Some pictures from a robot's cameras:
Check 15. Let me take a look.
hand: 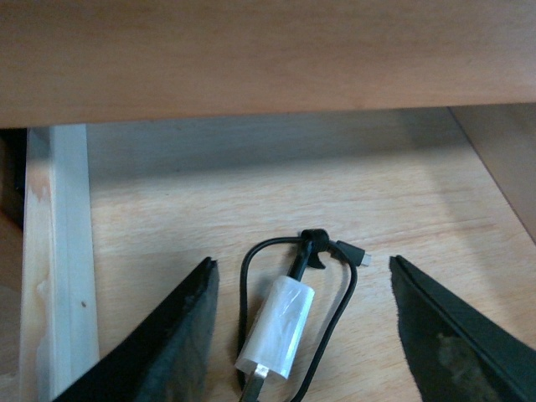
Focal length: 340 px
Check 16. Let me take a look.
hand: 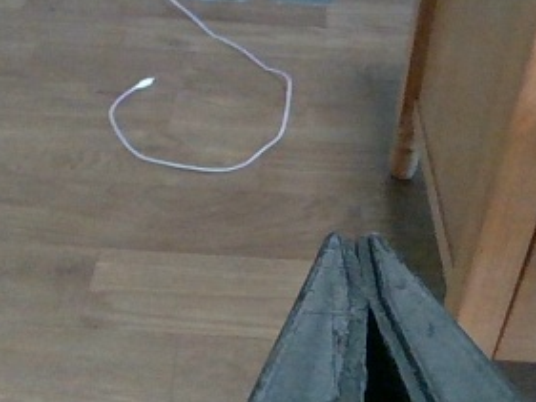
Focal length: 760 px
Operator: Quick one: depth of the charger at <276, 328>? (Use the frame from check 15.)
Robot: around 173 millimetres
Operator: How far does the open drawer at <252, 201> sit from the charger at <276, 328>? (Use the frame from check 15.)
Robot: around 104 millimetres
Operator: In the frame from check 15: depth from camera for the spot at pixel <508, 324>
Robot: around 243 millimetres
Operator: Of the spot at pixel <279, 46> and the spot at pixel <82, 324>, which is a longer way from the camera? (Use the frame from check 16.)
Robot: the spot at pixel <279, 46>
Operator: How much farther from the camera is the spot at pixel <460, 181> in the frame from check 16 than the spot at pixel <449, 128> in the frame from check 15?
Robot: 284 millimetres
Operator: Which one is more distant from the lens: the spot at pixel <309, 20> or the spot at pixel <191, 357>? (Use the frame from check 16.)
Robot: the spot at pixel <309, 20>
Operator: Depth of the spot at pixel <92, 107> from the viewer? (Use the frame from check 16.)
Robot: around 1088 millimetres
